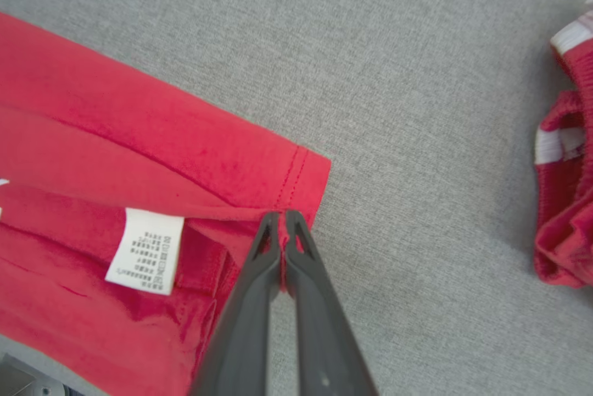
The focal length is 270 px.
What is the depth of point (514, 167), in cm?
14.5
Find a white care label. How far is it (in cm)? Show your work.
Pixel: (145, 250)
Edges: (137, 289), (153, 212)
Size in pixels = sqrt((153 - 137)^2 + (289 - 212)^2) = 79 px
Physical size: about 3.1 cm
Distance = focal length * physical size / size in pixels = 270 * 3.1 / 79 = 10.6 cm
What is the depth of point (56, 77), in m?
0.131
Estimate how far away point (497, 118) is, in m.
0.144
